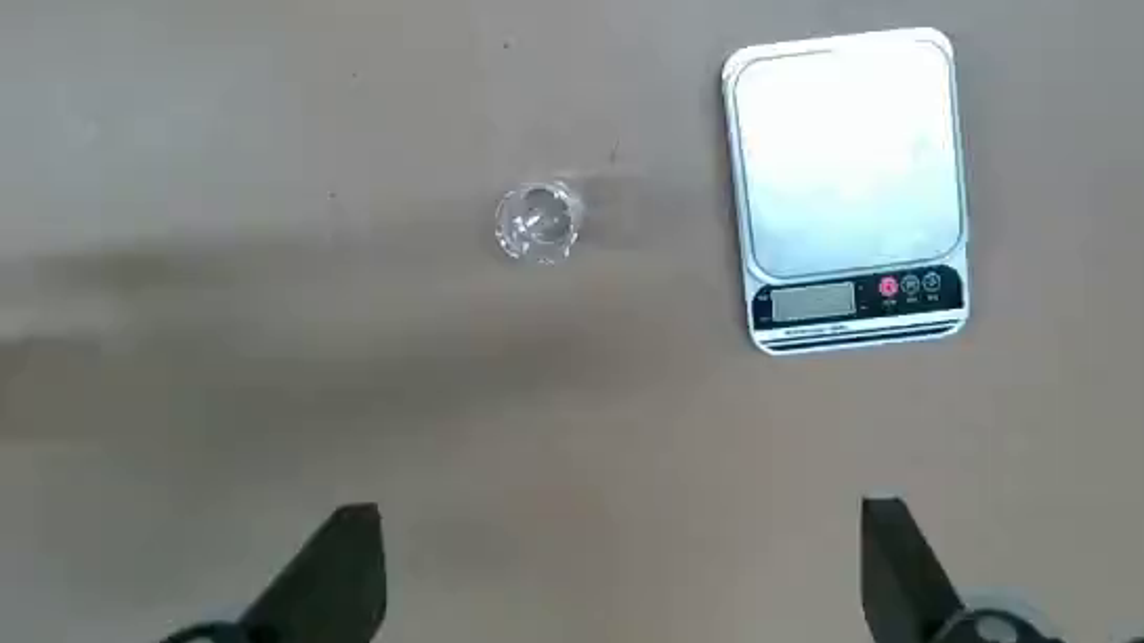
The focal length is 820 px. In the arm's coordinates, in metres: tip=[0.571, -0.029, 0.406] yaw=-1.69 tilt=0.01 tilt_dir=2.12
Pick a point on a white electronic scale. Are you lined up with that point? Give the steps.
White electronic scale: at (846, 188)
Where the gripper would land: (667, 229)
Error right in the picture ≈ 0.113 m
Error up in the picture ≈ 0.030 m
Picture right, in the arm's axes = (cos(yaw), sin(yaw)) = (cos(-1.69), sin(-1.69)) = (-0.119, -0.993)
Picture up, in the arm's axes = (-sin(yaw), cos(yaw)) = (0.993, -0.119)
Move = error right × picture right + error up × picture up = 0.113 × (-0.119, -0.993) + 0.030 × (0.993, -0.119) = (0.016, -0.116) m
New position = tip + move = (0.571, -0.029) + (0.016, -0.116) = (0.587, -0.145) m
Length of the move = √(0.016² + (-0.116)²) = 0.117 m
Lined up (within 0.02 m)? 0.117 ≥ 0.02, so no
